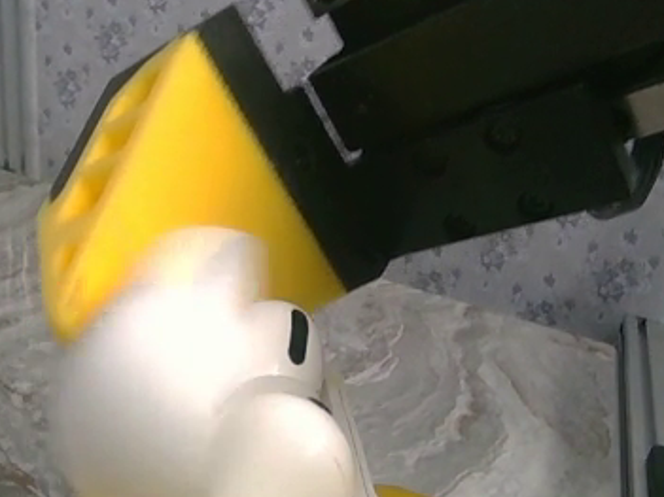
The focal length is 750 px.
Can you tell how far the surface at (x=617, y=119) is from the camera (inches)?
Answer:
Roughly 5.4 in
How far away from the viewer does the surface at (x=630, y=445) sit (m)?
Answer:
Roughly 0.573 m
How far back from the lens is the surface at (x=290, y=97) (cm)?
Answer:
Roughly 14.8 cm
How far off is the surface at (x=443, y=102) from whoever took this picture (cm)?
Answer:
Roughly 14.3 cm
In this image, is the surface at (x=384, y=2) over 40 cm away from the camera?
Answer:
No
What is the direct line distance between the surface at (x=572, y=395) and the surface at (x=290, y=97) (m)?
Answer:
Roughly 0.535 m
